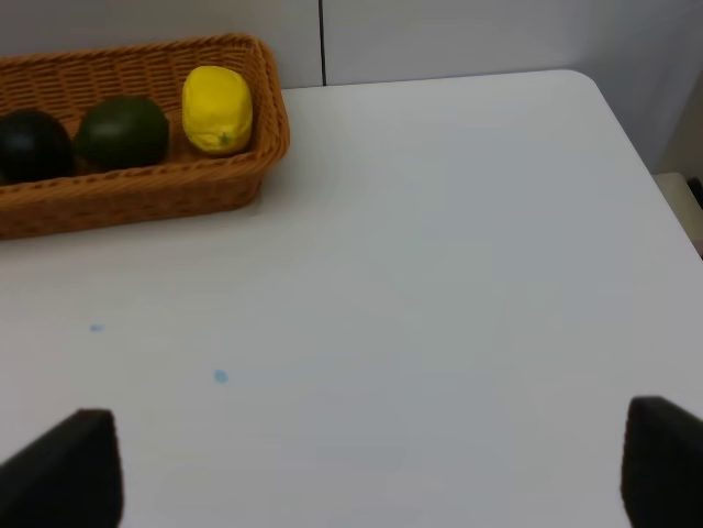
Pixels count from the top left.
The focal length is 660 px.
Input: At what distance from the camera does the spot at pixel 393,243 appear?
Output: about 529 millimeters
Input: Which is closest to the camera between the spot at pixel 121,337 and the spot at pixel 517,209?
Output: the spot at pixel 121,337
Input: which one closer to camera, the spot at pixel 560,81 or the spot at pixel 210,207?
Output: the spot at pixel 210,207
